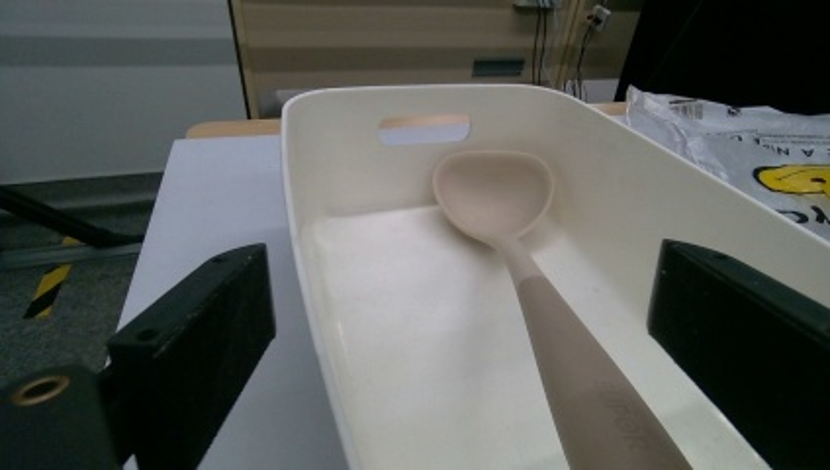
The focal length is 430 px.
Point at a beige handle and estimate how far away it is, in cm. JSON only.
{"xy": [615, 437], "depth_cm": 8.3}
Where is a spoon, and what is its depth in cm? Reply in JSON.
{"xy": [492, 185], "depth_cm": 31.9}
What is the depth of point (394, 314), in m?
0.25
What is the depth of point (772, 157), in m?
0.45
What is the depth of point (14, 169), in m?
1.26
